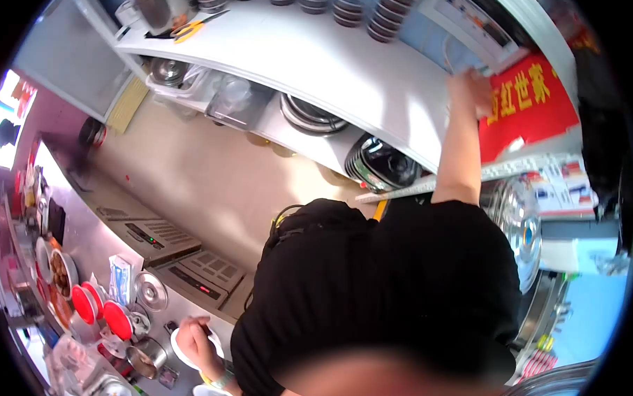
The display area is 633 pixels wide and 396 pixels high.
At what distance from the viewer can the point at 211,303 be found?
64.1cm

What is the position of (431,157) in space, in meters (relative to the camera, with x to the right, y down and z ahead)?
(0.319, -0.111, 0.526)

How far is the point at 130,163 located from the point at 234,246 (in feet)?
3.720

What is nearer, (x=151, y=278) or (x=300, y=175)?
(x=151, y=278)

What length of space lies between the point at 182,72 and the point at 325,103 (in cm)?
87.2

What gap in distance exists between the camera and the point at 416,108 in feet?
1.747

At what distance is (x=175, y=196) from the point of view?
1.317 metres

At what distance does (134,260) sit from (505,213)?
1.226 meters

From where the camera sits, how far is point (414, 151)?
518 mm

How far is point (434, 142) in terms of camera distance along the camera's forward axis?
537 mm

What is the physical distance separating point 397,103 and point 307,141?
0.512m

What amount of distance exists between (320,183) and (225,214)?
70.0 centimetres

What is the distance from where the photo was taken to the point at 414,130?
1.713 feet

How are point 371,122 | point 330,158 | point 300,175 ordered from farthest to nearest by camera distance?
point 300,175 → point 330,158 → point 371,122

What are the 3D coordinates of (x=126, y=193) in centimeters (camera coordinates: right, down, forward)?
(-147.7, -4.8, 118.6)

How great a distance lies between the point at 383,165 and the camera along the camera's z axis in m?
0.683

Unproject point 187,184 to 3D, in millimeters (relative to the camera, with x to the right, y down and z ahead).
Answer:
(-955, -106, 1380)

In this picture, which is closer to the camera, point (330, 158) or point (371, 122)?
point (371, 122)

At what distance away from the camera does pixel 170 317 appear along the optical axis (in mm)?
533

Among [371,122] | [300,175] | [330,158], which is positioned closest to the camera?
[371,122]

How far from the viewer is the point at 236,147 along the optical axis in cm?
149.3

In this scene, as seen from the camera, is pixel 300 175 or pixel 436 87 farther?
pixel 300 175

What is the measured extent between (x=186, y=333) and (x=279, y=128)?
879mm
